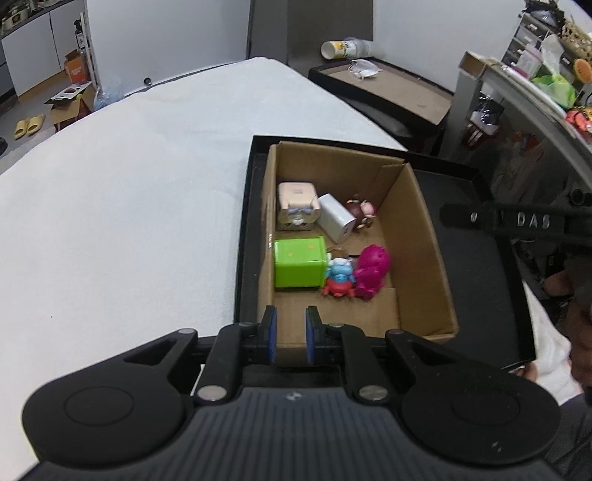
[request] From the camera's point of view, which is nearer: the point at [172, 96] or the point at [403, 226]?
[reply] The point at [403, 226], by the look of it.
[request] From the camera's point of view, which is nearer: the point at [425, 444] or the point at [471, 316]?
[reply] The point at [425, 444], by the look of it.
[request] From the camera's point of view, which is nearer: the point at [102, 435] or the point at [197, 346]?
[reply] The point at [102, 435], by the look of it.
